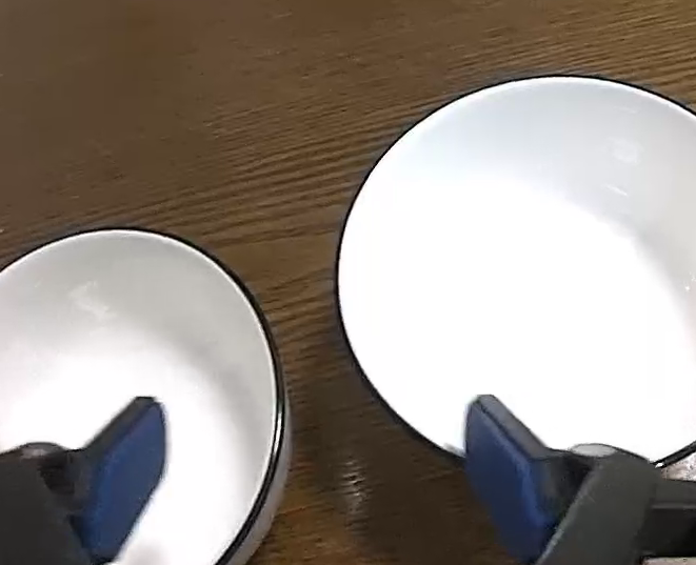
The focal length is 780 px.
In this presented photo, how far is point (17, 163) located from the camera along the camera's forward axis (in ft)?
1.096

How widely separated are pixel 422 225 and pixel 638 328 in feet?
0.241

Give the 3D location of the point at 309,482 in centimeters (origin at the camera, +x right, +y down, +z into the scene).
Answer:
(-1.2, 6.3, 24.0)

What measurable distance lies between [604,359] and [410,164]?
8.2 cm

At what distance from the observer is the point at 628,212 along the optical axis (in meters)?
0.226

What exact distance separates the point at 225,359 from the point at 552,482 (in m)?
0.131

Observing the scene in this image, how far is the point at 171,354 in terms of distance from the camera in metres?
0.231

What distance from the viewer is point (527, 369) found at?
0.748ft

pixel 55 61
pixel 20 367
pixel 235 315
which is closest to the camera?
pixel 235 315

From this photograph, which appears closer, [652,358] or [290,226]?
[652,358]

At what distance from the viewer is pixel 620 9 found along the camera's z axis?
304mm

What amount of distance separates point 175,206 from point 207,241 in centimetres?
2.4

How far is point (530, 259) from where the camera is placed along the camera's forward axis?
23.6cm

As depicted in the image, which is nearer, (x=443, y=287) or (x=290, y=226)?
(x=443, y=287)

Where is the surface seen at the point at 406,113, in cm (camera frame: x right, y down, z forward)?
(2.3, -6.6, 30.0)

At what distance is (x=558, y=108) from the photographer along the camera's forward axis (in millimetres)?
218

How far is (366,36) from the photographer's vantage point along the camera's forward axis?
0.325 metres

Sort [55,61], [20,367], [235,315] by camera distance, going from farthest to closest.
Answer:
[55,61]
[20,367]
[235,315]

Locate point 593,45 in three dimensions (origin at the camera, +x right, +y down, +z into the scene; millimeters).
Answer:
(101, -95, 298)

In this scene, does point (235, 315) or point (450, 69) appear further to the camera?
point (450, 69)

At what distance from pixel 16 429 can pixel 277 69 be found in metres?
0.186

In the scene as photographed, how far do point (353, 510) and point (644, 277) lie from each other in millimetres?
114

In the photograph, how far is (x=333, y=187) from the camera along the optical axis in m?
0.290
